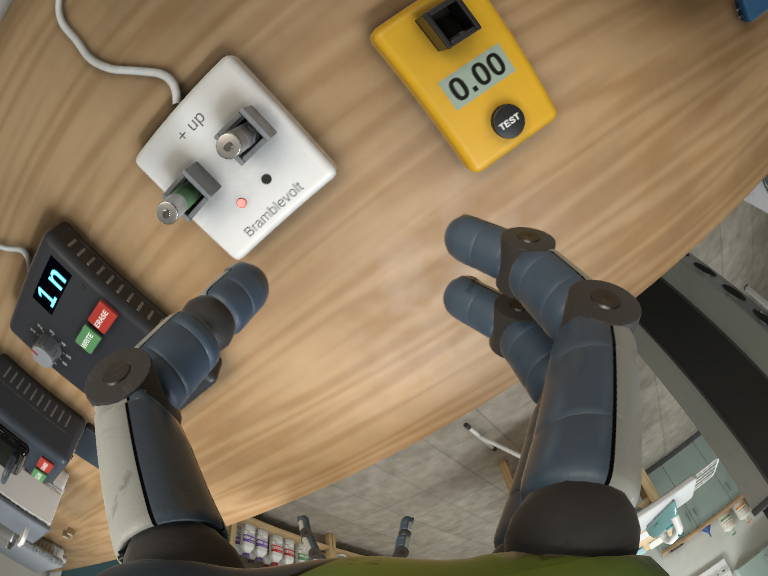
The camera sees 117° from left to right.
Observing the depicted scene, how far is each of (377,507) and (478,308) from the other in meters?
2.631

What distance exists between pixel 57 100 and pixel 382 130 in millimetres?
260

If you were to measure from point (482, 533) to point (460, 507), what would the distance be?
0.811 metres

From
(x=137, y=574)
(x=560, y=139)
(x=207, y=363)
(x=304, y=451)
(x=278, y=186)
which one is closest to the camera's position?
(x=137, y=574)

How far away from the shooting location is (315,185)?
23.7 cm

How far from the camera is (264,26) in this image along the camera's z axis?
195mm

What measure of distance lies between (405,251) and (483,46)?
163 mm

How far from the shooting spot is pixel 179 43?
0.190 metres

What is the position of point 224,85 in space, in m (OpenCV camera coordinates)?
(-0.098, -0.125, 0.194)

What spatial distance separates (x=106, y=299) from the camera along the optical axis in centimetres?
24.4

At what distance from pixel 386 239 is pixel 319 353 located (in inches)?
4.94

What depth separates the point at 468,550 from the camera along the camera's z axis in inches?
122.40

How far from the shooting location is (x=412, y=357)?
0.353 metres

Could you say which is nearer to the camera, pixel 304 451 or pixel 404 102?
pixel 404 102

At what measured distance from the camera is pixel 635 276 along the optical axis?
33.9cm

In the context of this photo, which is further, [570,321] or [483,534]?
[483,534]

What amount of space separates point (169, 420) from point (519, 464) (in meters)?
0.076

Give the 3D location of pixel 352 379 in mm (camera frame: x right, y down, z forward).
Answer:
(-31, 89, 360)

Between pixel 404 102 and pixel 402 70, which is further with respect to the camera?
pixel 404 102

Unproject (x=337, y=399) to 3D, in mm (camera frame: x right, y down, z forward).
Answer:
(-48, 114, 373)

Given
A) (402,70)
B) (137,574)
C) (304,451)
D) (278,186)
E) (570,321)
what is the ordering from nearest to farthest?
(137,574) → (570,321) → (402,70) → (278,186) → (304,451)

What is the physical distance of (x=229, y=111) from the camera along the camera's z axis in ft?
0.667

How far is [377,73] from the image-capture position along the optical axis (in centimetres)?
22.2
